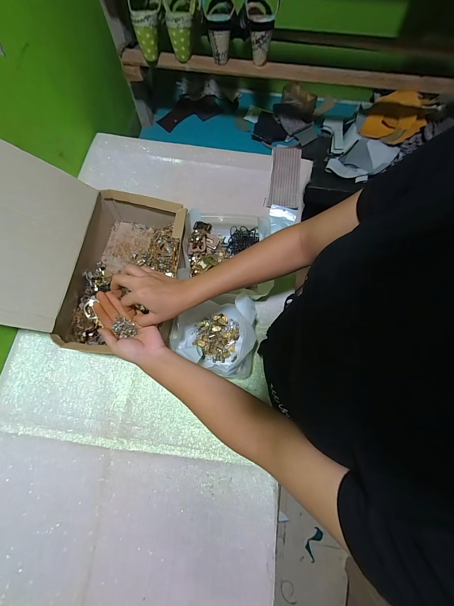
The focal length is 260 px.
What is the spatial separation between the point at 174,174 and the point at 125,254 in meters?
0.258

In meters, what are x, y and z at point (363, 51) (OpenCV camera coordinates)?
(0.404, -0.743, 0.763)

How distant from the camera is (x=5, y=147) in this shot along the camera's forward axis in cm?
45.7

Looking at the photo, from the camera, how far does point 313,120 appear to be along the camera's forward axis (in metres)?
0.940

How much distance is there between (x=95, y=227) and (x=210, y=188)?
306 mm

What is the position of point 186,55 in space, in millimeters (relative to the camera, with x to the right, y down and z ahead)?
(-106, -643, 668)

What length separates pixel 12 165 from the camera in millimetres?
463

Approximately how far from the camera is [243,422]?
1.052 feet

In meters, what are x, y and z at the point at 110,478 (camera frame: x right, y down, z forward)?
(-0.226, 0.339, 0.497)

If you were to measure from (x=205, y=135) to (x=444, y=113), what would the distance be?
78.6 centimetres

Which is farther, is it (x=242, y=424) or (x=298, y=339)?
(x=298, y=339)

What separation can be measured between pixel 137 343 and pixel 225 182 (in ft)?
1.649

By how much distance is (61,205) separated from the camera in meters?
0.518

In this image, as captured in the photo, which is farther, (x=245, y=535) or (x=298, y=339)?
(x=245, y=535)

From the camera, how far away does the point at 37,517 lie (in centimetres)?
47.9

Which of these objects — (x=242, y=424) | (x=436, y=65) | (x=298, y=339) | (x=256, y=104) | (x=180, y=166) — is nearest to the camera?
(x=242, y=424)

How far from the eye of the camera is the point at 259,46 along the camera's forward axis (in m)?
0.632

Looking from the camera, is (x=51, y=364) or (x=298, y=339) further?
(x=51, y=364)

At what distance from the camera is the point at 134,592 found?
1.450 ft

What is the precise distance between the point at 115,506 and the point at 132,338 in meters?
0.332

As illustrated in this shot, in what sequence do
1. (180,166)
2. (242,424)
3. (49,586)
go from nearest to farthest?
1. (242,424)
2. (49,586)
3. (180,166)

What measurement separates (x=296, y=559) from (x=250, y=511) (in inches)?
36.26

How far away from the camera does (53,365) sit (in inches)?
21.85
